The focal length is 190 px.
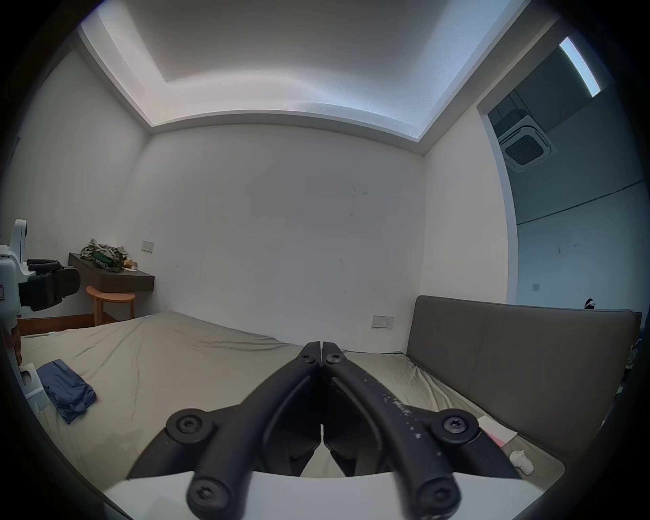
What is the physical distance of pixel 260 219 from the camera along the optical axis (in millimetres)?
1402

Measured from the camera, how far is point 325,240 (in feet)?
4.69

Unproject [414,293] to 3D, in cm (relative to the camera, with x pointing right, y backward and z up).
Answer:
(72.1, -144.3, -26.6)

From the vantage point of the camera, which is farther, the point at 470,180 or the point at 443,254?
the point at 443,254

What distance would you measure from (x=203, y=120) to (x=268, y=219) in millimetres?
1361

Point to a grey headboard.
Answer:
(509, 355)

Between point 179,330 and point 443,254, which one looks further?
point 443,254

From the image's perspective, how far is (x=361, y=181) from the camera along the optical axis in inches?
59.15

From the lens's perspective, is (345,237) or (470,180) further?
(345,237)

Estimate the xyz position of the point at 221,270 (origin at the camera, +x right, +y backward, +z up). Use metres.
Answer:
(-0.794, -1.338, -0.075)

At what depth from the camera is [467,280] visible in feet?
3.07

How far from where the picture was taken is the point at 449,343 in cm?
89.0

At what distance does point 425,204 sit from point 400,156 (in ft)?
1.70

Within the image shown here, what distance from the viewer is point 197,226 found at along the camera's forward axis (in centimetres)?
134.9

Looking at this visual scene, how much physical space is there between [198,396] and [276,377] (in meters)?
0.74

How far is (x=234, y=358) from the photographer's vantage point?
0.87m

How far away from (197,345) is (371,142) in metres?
2.08

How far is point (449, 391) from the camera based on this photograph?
0.73 m
